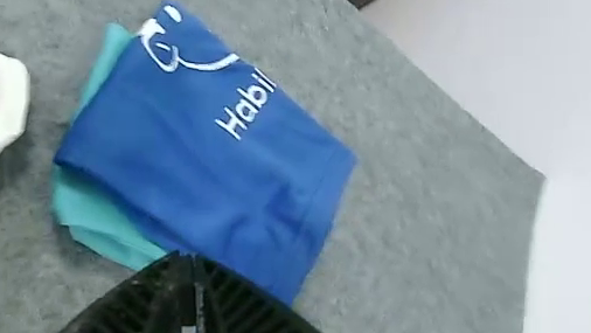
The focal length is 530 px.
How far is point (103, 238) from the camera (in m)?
0.297
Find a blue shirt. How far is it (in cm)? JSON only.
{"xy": [202, 170], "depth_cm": 32.7}
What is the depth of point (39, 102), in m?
0.317
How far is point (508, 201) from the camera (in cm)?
55.0
